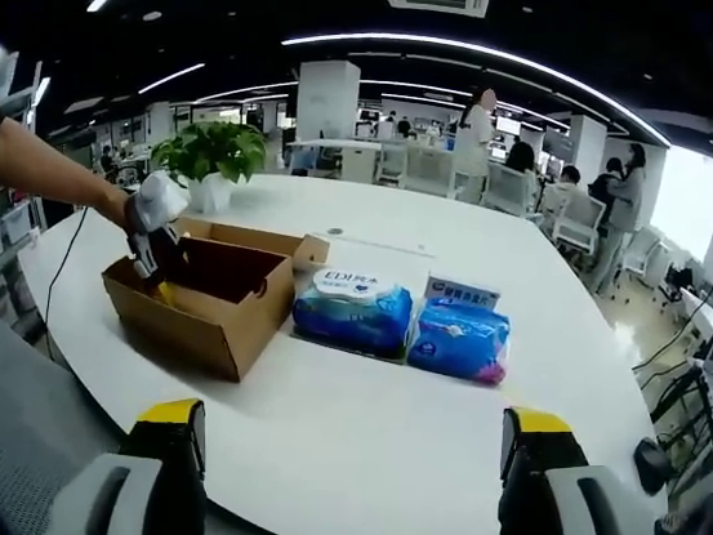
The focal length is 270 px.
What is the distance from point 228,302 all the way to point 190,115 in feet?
22.771

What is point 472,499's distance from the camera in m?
0.168

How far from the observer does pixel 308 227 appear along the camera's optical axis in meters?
0.694

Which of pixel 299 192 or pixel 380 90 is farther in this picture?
pixel 380 90

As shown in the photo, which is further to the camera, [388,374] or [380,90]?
[380,90]

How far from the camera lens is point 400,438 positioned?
9.22 inches

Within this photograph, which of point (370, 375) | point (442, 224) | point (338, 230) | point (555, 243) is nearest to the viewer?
point (370, 375)

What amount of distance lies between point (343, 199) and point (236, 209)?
0.368m

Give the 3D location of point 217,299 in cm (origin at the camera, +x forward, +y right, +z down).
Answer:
(40.3, -22.7, 5.1)

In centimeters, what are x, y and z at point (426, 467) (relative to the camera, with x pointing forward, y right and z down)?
(20.5, 6.8, 19.1)

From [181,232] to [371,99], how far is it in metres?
6.770

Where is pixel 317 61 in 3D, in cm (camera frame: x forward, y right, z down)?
(454.0, -80.1, -440.8)

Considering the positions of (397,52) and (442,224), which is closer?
(442,224)

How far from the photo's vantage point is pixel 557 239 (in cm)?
213.5

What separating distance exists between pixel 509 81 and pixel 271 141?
5.315m

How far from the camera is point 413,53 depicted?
4.041 m

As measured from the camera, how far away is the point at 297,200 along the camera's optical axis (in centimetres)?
90.0

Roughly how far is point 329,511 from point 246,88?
6951 millimetres

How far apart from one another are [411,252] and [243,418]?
1.590 ft

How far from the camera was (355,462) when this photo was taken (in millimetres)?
210

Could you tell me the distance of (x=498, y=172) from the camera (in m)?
2.225

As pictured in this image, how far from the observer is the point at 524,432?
72mm

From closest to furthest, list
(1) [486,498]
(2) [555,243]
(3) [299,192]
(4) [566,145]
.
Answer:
(1) [486,498]
(3) [299,192]
(2) [555,243]
(4) [566,145]
